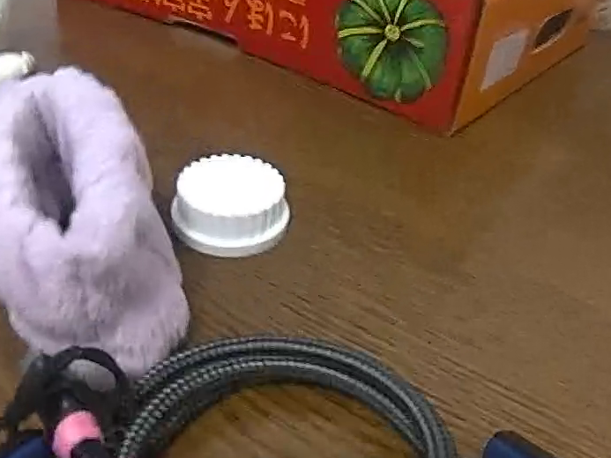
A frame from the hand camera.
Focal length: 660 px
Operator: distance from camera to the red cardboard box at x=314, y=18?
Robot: 0.298 m
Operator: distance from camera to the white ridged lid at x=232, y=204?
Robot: 0.213 m
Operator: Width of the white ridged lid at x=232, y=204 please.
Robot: 0.040 m
